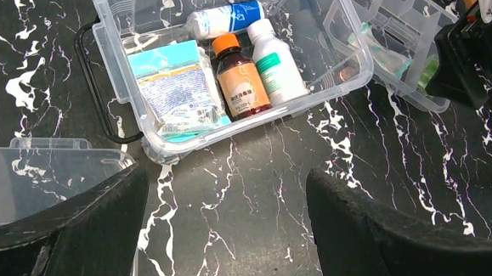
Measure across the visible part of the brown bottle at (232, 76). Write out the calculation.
Real size ~ 4.2 cm
Opposite edges: (219, 82), (255, 68)
Apparent size = sqrt((255 - 219)**2 + (82 - 68)**2) = 39 px
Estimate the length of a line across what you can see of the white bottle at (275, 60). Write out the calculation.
Real size ~ 4.1 cm
Opposite edges: (256, 68), (291, 54)
Apparent size = sqrt((291 - 256)**2 + (68 - 54)**2) = 38 px
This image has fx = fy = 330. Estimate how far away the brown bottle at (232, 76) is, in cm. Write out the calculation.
Depth = focal length * real size / apparent size = 330 * 4.2 / 39 = 35.5 cm
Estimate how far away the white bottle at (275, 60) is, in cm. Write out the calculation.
Depth = focal length * real size / apparent size = 330 * 4.1 / 38 = 35.6 cm
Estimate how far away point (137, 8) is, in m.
0.327
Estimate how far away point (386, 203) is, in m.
0.416
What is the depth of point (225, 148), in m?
0.376
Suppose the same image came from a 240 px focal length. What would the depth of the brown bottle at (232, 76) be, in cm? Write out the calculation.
Depth = focal length * real size / apparent size = 240 * 4.2 / 39 = 25.8 cm
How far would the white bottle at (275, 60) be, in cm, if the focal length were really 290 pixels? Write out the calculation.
Depth = focal length * real size / apparent size = 290 * 4.1 / 38 = 31.3 cm
